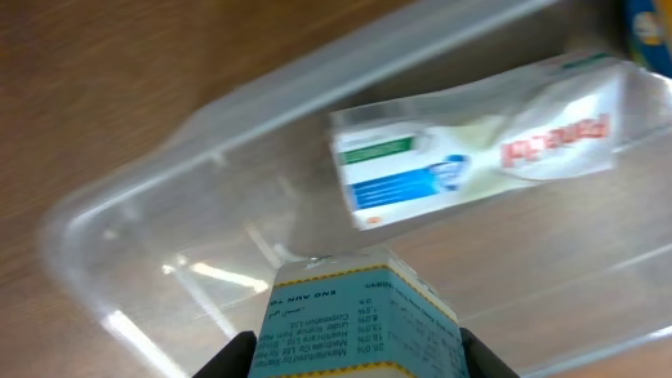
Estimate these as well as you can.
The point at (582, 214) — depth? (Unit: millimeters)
231 mm.

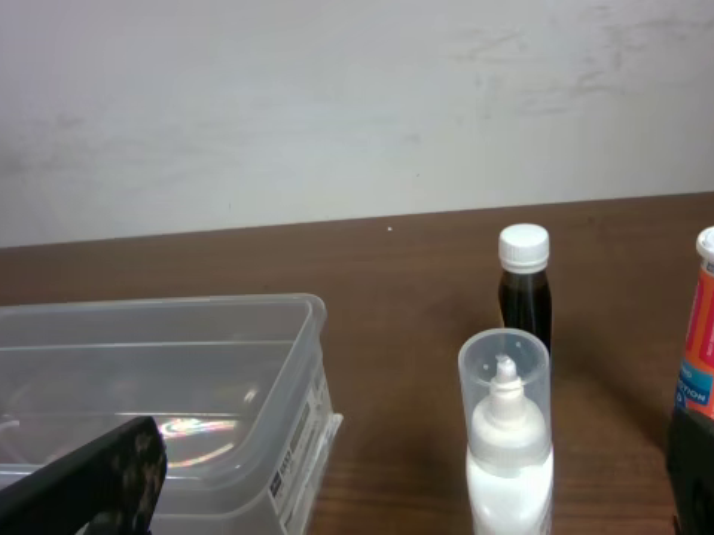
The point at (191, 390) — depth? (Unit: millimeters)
361 mm.

